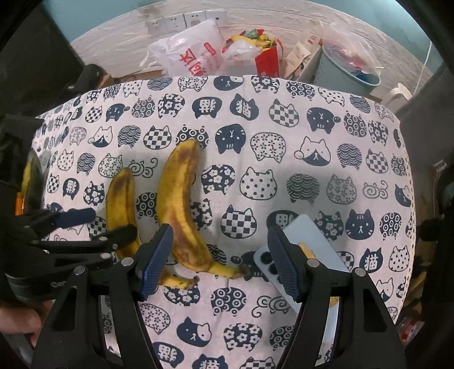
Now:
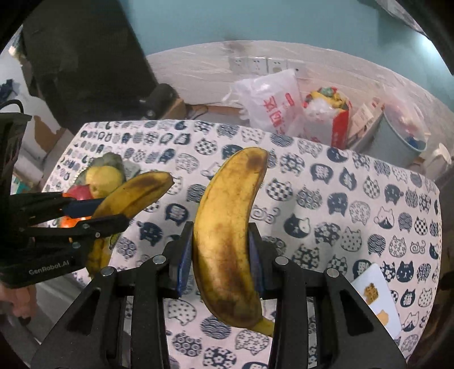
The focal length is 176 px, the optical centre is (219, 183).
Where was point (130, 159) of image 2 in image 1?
[47, 148]
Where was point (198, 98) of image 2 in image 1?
[124, 70]
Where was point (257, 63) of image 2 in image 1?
[174, 21]
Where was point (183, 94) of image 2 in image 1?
[110, 69]
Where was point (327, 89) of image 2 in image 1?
[252, 31]
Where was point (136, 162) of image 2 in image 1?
[49, 149]
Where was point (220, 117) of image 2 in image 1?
hidden
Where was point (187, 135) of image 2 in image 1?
[79, 109]
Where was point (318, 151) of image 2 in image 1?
[202, 83]
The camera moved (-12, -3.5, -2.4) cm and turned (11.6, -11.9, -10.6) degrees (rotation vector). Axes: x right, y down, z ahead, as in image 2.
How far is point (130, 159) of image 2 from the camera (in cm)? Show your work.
Same point in image 1: (47, 148)
Lens distortion: too large to triangulate
Depth ≈ 37.2 cm
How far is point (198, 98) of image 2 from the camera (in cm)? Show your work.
Same point in image 1: (124, 70)
Lens distortion: too large to triangulate
Depth ≈ 92.6 cm
